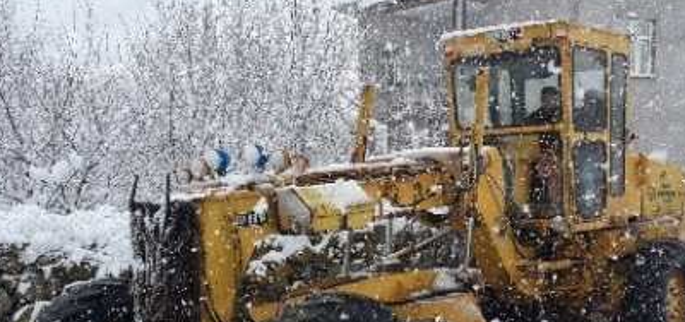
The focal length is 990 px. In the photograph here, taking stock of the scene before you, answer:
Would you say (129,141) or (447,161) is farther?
(129,141)

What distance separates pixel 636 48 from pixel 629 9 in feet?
3.10

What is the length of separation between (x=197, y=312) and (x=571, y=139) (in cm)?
364

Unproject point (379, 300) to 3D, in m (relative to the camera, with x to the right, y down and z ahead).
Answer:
(0.23, 0.88, 6.18)

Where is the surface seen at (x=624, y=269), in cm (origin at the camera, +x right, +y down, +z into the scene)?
(242, 93, 841)

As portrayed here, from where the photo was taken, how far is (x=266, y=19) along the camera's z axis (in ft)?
48.0

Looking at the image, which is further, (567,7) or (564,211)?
(567,7)

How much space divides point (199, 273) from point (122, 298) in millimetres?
773

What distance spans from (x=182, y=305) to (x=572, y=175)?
368cm

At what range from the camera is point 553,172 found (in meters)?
7.87

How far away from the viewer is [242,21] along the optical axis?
1451cm

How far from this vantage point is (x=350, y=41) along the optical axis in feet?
48.1

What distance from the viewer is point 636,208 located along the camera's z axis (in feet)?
29.2

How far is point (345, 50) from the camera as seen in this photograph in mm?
14570

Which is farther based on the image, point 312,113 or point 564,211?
point 312,113

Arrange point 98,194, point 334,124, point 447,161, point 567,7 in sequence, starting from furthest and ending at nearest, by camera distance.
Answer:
point 567,7
point 334,124
point 98,194
point 447,161

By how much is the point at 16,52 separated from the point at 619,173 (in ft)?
27.9

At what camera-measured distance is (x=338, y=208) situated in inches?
233

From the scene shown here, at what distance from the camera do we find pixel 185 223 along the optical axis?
5.54 m

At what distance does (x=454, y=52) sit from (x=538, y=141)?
43.1 inches

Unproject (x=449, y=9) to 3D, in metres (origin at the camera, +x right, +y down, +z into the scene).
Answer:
(2.47, -3.50, 22.87)

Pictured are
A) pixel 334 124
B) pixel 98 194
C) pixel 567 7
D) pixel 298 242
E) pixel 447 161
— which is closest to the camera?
pixel 298 242

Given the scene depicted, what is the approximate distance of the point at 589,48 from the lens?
8059 mm
